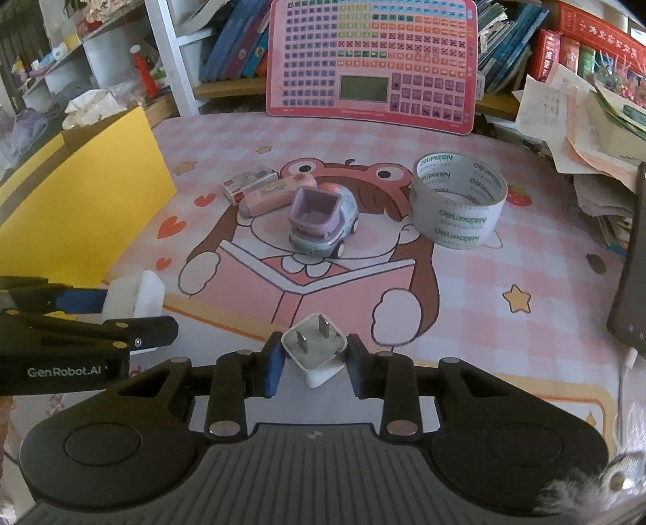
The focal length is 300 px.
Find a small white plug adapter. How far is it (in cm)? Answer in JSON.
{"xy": [315, 351], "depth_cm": 12.8}
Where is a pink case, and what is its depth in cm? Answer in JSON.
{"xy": [275, 194], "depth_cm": 26.7}
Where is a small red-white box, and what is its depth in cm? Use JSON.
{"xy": [250, 184], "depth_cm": 28.6}
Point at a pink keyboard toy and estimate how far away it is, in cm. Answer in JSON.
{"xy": [372, 61], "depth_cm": 34.3}
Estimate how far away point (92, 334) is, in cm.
10.6
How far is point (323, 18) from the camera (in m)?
0.332
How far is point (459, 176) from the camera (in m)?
0.251
